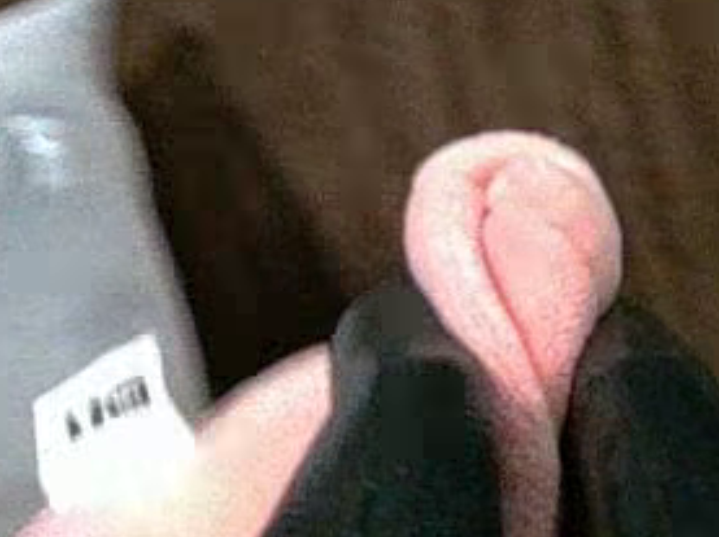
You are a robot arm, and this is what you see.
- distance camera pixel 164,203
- 49.4 centimeters
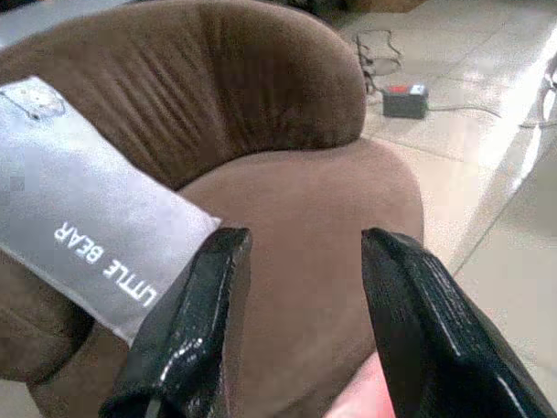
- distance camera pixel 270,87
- 79.8 centimeters
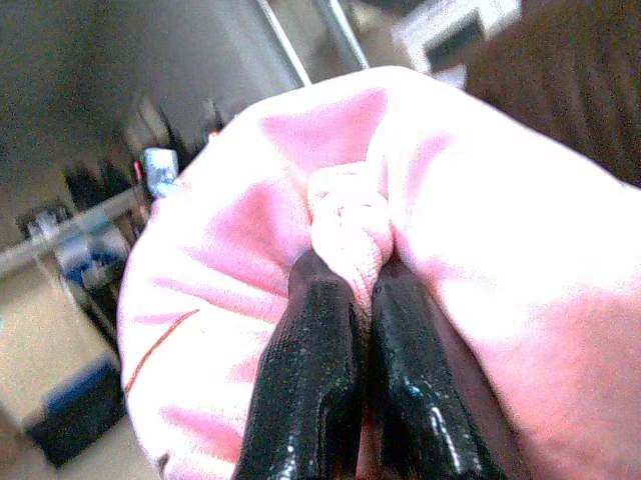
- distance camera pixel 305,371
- 6.0 centimeters
